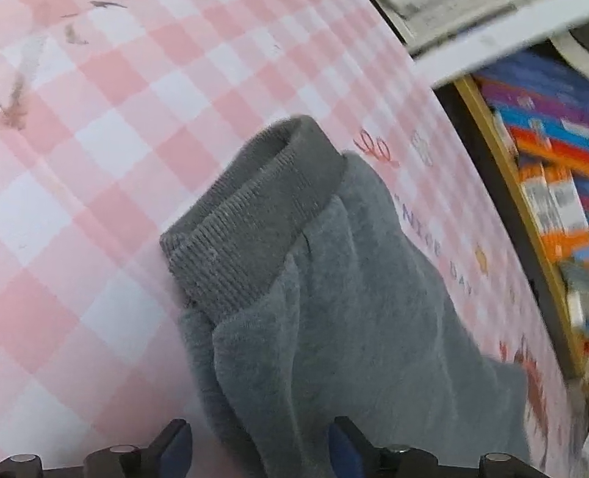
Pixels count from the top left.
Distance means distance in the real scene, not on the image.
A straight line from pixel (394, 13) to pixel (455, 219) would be 31.0 cm long.
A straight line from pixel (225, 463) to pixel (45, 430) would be 7.4 cm long.
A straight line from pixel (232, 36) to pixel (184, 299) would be 17.3 cm long.
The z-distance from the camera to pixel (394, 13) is 55.9 cm.
